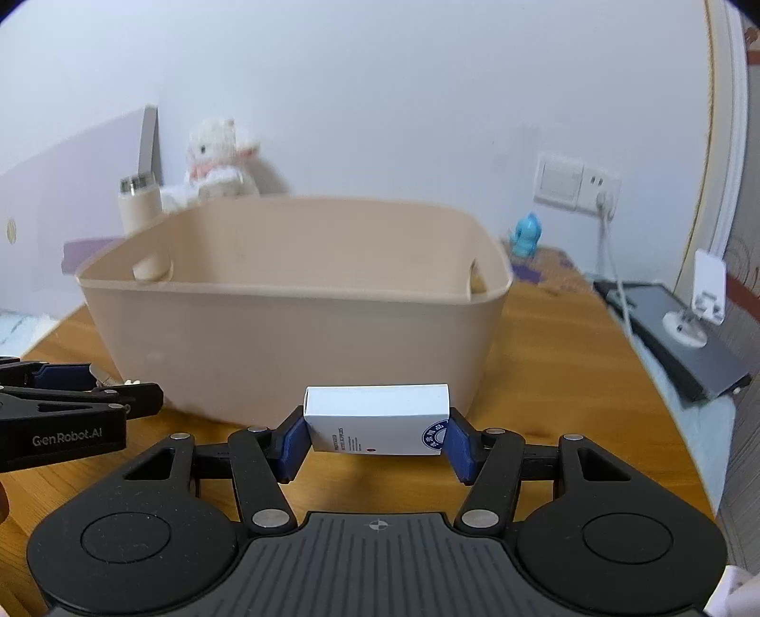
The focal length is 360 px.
Q: Which way should the wrist camera pan, left or right, to push the blue figurine out of the image soonest?
1) right 2) left
A: 2
Q: To slide the blue figurine toward the centre of the photo, which side of it should you push on, right or left?
1) right 2) left
A: 1
